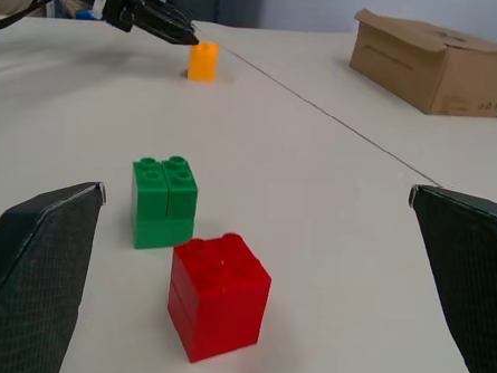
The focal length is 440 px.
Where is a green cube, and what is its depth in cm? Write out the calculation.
Pixel: (164, 201)
Edge pixels: (165, 160), (165, 247)
Apparent span = 247 - 160 = 87 px
Real span ≈ 4.7 cm
Distance from the camera = focal length × real span / apparent span = 440 × 4.7 / 87 = 23.8 cm
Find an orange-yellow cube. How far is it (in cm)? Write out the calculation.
Pixel: (204, 61)
Edge pixels: (200, 82), (205, 43)
Apparent span = √((205 - 200)² + (82 - 43)²) = 39 px
Real span ≈ 4.4 cm
Distance from the camera = focal length × real span / apparent span = 440 × 4.4 / 39 = 49.6 cm
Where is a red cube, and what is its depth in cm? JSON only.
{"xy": [217, 293], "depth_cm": 16.3}
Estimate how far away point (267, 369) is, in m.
0.17
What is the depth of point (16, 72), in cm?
43.9
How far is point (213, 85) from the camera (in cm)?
49.3
